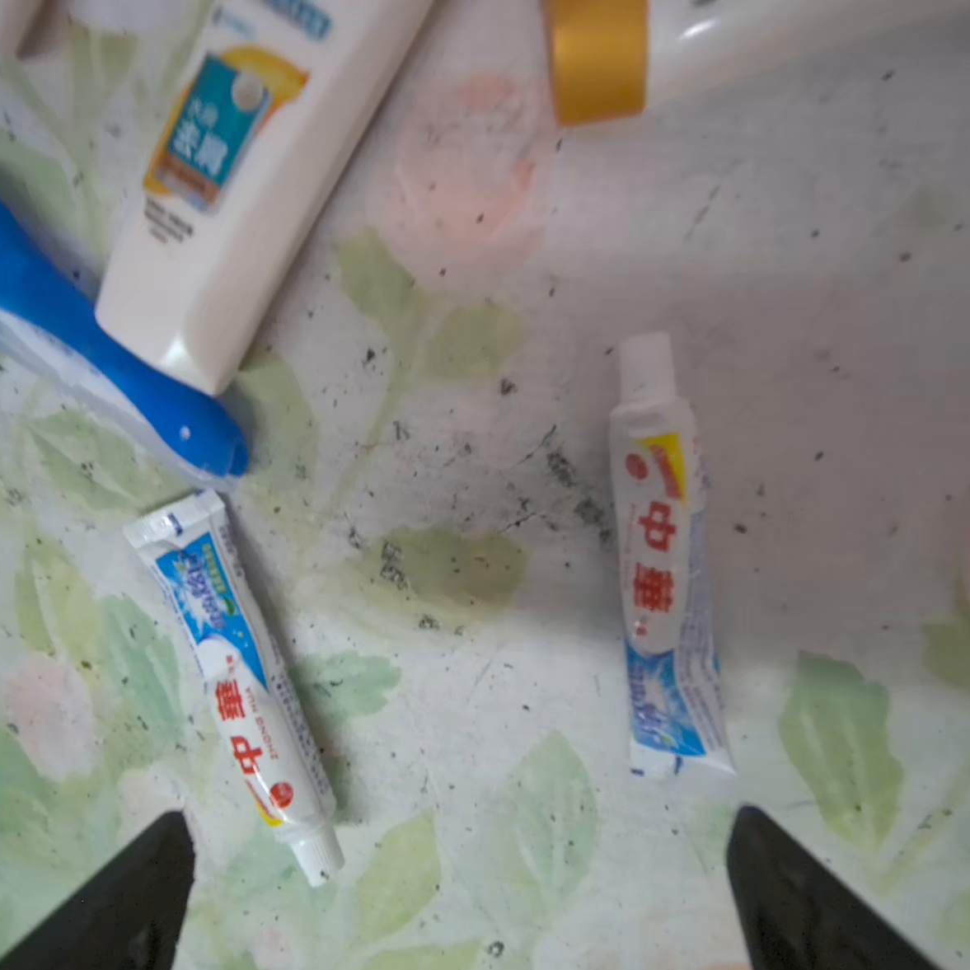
### Tell me the distance from the viewpoint to the yellow-orange cap at pixel column 605, row 84. Spell it out.
Eleven centimetres.

### What's the z-distance of the small tube at pixel column 182, row 541 from the camera? Spell it out.
Sixteen centimetres.

### how long the small tube at pixel column 182, row 541 is? Spell it out.
Eleven centimetres.

### What's the distance from my viewpoint to the bottle at pixel column 281, row 97? Spell it out.
Eleven centimetres.

### What is the direct line distance between the bottle at pixel column 281, row 97 and the small tube at pixel column 182, row 541? Spell it out.
Ten centimetres.

